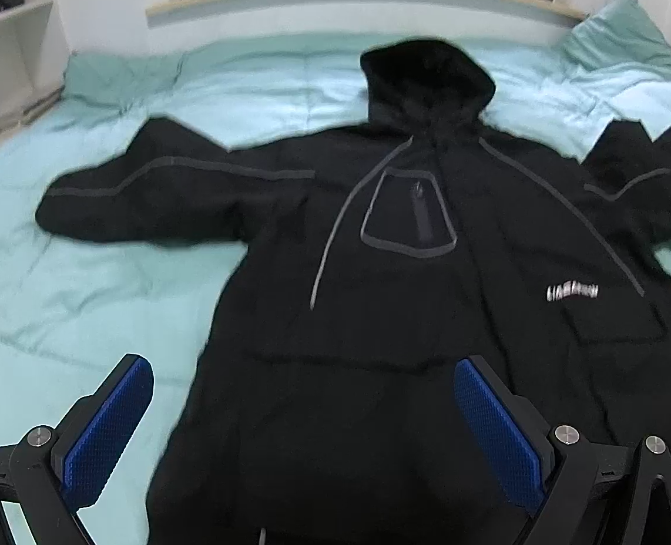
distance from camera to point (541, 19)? 824 millimeters.
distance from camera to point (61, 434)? 61 millimeters.
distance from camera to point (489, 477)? 202 millimeters.
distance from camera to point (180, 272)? 365 millimeters.
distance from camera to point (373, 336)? 293 millimeters.
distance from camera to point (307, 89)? 717 millimeters.
